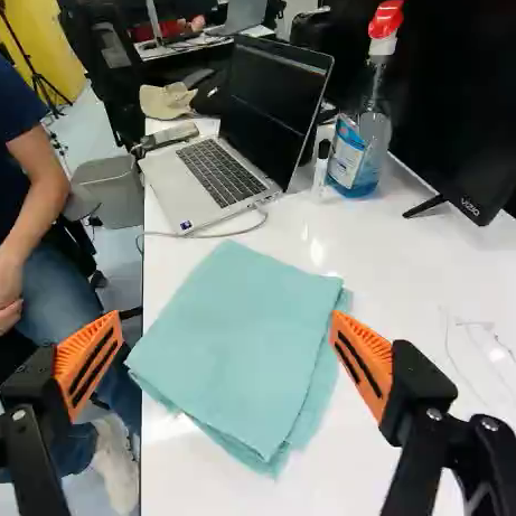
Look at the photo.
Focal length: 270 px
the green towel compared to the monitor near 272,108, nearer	the green towel
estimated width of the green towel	231 mm
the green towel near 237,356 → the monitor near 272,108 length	457 mm
